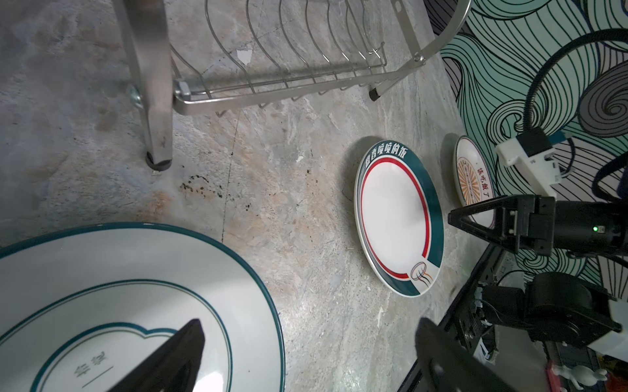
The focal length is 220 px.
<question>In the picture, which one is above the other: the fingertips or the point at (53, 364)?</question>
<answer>The fingertips appear above the point at (53, 364) in the picture.</answer>
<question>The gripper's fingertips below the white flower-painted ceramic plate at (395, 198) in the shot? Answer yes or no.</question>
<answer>Yes.</answer>
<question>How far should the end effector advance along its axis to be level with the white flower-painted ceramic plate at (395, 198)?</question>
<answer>Something like 236 mm.</answer>
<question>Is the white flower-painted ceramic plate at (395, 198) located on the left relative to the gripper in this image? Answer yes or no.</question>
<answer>No.</answer>
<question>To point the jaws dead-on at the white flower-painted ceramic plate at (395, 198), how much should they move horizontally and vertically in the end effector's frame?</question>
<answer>Shift 134 mm to the right and 57 mm down.</answer>
